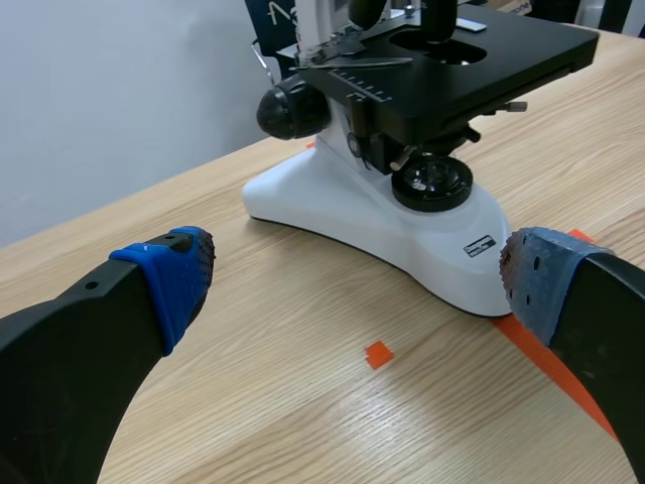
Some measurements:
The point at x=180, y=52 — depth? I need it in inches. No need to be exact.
47
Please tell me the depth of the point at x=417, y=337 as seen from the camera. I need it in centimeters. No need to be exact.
31
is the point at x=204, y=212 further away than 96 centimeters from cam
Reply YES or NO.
NO
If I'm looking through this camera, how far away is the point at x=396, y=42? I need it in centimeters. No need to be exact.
27
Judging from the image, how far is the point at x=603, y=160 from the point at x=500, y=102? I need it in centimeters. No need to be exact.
30
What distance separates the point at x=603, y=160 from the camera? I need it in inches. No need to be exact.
17
